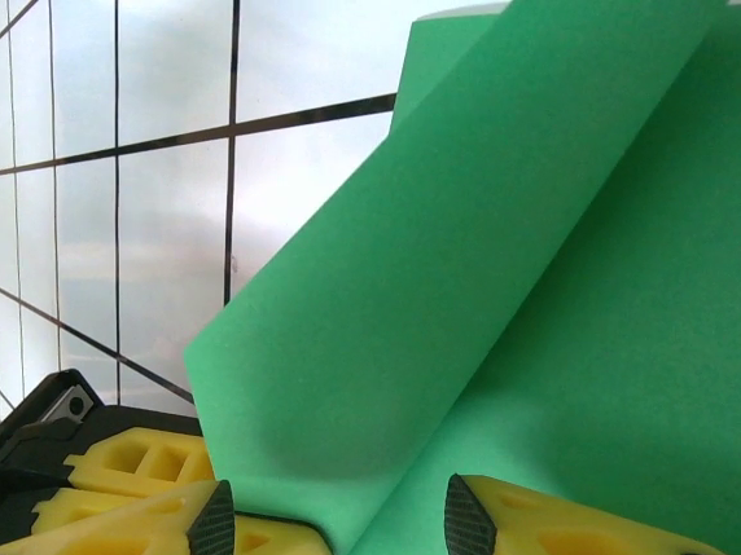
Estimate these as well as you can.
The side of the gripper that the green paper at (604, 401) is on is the right.
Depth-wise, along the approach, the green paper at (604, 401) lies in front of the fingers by 7 millimetres.
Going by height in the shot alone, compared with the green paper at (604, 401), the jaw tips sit lower.
